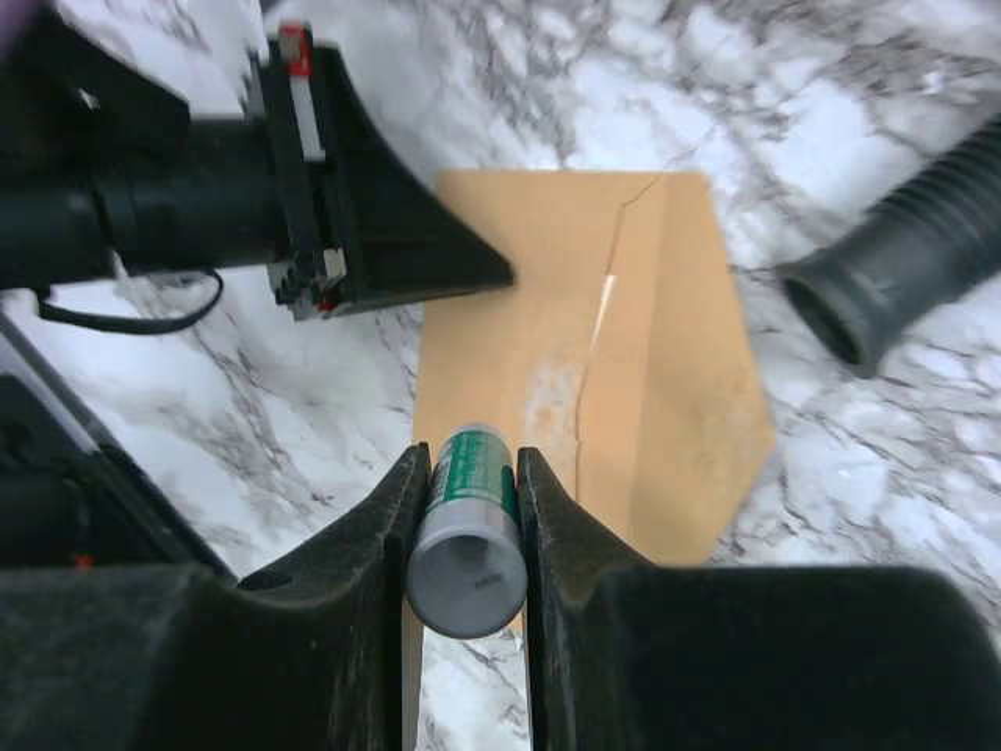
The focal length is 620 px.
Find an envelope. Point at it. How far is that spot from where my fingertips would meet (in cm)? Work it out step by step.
Where the fingertips would meet: at (481, 460), depth ≈ 14.9 cm
Envelope: at (610, 363), depth ≈ 28.0 cm
Ahead = object depth - fingertip depth = 28.0 - 14.9 = 13.1 cm
Right of the fingertips ≈ 5.4 cm
Down from the fingertips ≈ -2.7 cm
Distance = sqrt(ahead^2 + right^2 + down^2) = sqrt(13.1^2 + 5.4^2 + (-2.7)^2) = 14.4 cm
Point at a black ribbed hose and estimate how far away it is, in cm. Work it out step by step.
Position in the image: (926, 243)
Opposite edges: (886, 195), (957, 297)
Size in pixels = sqrt((957 - 886)^2 + (297 - 195)^2) = 124 px
Real size ≈ 4.3 cm
Depth = focal length * real size / size in pixels = 620 * 4.3 / 124 = 21.5 cm
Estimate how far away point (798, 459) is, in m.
0.259
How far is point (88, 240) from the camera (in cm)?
19.8
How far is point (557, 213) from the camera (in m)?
0.285
